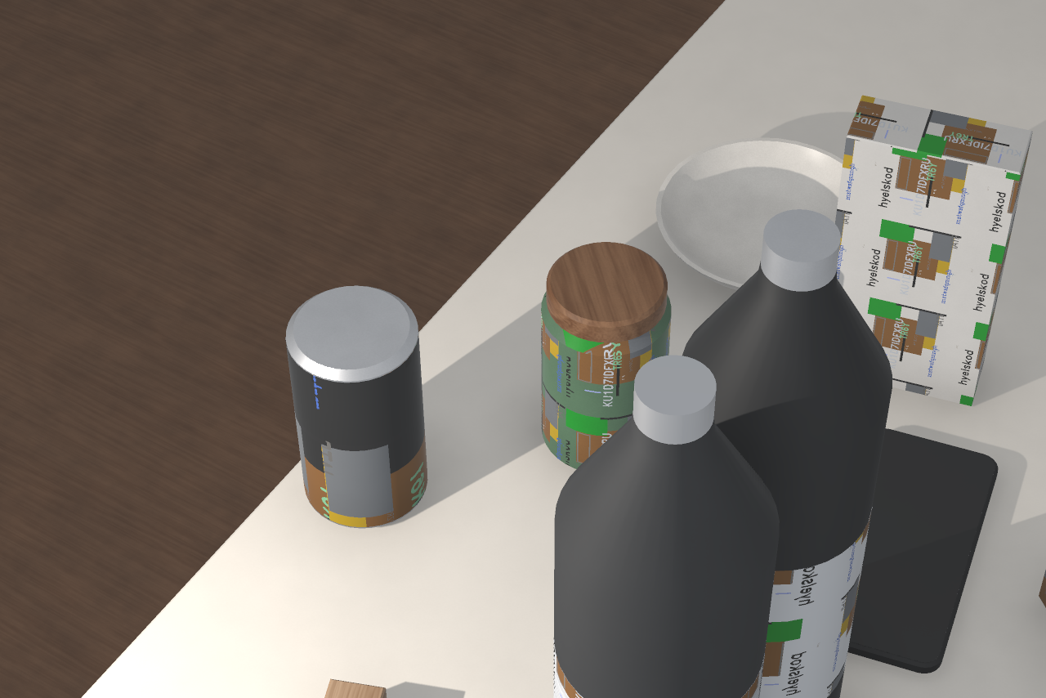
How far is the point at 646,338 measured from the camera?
43.38 inches

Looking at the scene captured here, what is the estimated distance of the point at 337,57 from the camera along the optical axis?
2.853m

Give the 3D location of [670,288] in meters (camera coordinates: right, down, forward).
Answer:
(0.086, -0.035, 1.268)

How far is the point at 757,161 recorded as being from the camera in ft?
4.331

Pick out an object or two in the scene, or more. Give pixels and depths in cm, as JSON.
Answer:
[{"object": "can", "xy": [359, 404], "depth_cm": 107.2}, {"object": "jar", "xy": [597, 342], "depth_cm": 109.7}]

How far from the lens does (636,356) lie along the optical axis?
1102mm

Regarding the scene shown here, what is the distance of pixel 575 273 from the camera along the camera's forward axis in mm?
1110

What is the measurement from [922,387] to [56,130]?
1778 mm

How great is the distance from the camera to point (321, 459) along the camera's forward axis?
1.110 metres

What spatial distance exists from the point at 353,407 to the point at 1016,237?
44.9 cm

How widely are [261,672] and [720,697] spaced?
29.9 cm

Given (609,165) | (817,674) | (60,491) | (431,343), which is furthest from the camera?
(60,491)

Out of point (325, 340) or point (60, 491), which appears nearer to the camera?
point (325, 340)

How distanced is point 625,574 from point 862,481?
0.140 meters

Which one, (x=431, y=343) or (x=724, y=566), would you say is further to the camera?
(x=431, y=343)

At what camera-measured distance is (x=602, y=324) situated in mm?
1086

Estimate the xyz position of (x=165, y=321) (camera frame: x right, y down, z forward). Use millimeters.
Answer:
(-415, -32, 2523)

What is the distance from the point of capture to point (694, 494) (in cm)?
80.7
